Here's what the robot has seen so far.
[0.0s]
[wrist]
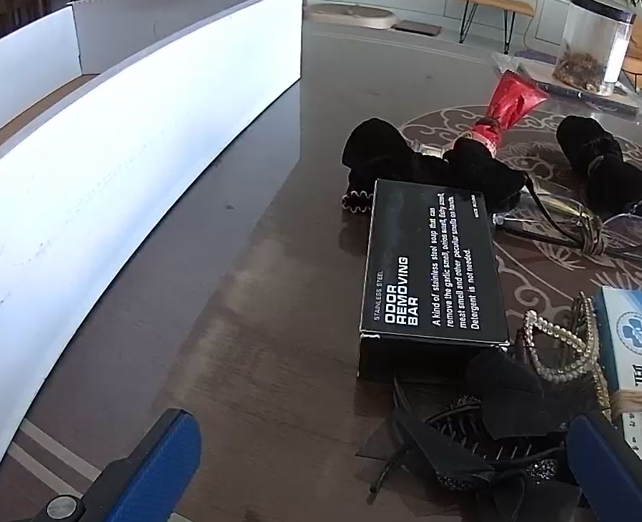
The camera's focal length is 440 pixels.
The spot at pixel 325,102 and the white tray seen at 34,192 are 28.7 centimetres apart.
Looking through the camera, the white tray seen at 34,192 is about 15.8 centimetres away.
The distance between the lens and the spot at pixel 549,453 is 13.0 centimetres.
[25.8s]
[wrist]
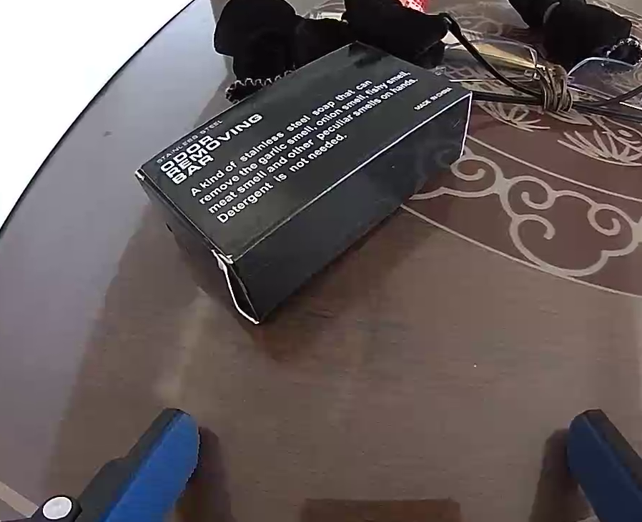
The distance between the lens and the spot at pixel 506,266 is 13.8 centimetres.
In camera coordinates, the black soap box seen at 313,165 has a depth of 12.4 centimetres.
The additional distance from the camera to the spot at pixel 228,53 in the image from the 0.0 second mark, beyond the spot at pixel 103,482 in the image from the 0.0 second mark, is 20.9 centimetres.
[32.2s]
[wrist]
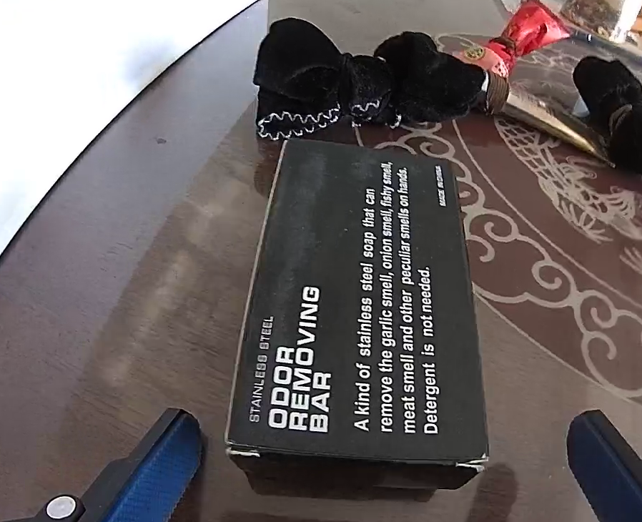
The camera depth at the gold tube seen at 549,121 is 22.3 centimetres.
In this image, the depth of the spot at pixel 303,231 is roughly 12.2 centimetres.
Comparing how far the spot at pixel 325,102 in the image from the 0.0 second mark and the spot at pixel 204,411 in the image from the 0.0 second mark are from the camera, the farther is the spot at pixel 325,102 in the image from the 0.0 second mark.
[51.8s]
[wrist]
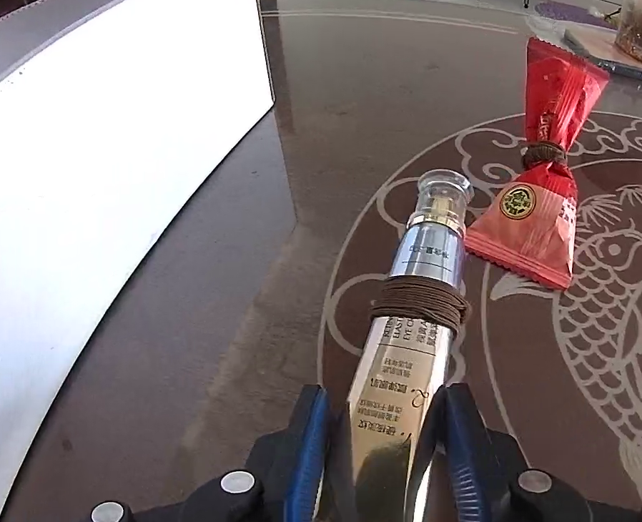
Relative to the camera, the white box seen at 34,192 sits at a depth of 12.2 centimetres.
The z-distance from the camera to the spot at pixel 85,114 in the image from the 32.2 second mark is 18.3 centimetres.
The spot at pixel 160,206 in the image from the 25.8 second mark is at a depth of 13.1 centimetres.
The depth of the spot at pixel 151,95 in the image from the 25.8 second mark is 23.1 centimetres.
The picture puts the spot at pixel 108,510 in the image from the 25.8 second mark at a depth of 6.8 centimetres.
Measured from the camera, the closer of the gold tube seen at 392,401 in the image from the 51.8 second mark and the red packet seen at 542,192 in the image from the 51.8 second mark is the gold tube.
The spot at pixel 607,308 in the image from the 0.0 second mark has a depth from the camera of 17.7 centimetres.
